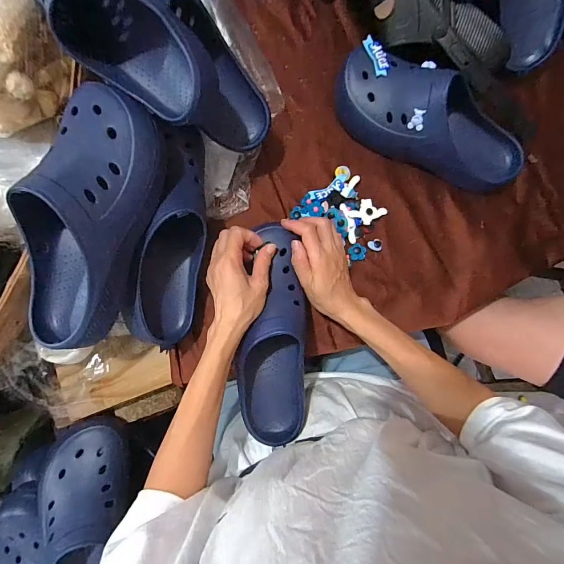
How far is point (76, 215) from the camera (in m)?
0.31
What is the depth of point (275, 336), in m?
0.40
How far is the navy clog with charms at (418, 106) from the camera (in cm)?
47.3
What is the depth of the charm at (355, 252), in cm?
49.4
